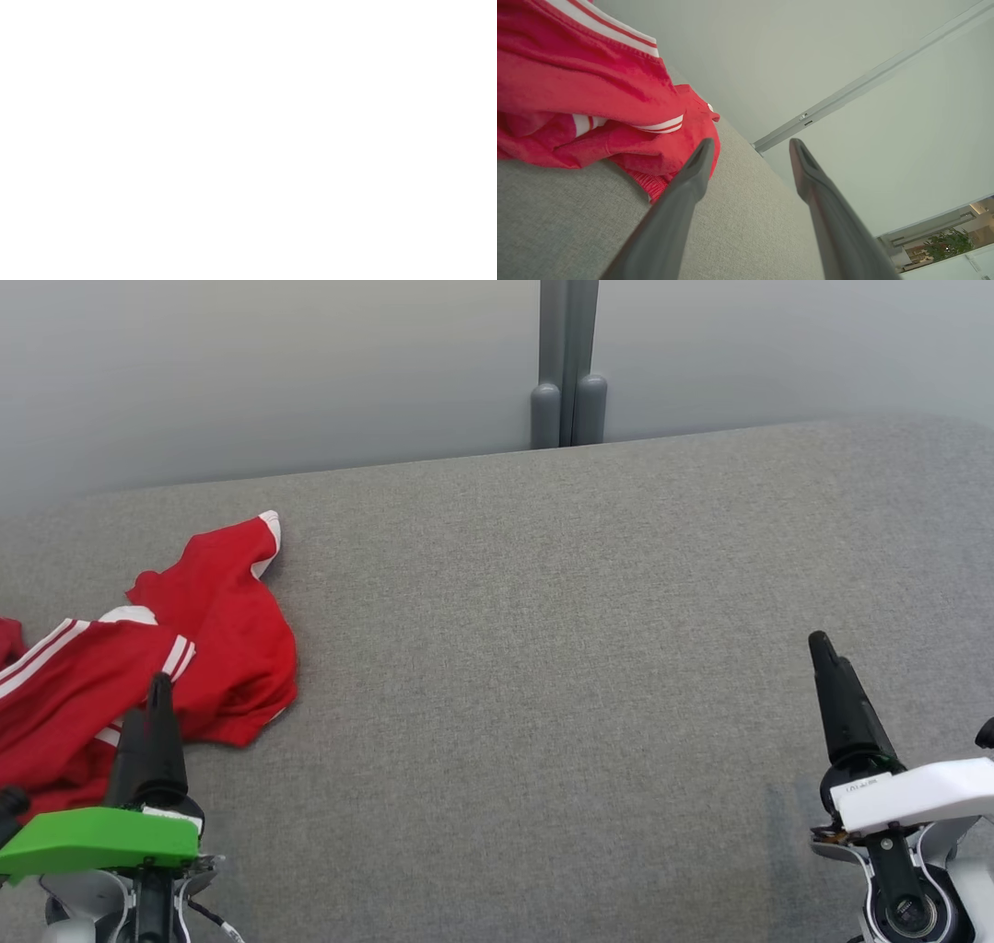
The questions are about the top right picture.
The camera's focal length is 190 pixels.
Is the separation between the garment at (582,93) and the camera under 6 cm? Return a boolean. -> False
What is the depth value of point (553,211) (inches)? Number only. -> 5.4
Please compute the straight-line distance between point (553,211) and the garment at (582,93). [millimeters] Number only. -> 94
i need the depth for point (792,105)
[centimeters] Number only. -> 74.3
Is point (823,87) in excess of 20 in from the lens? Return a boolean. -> True
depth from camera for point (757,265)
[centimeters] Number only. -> 27.1
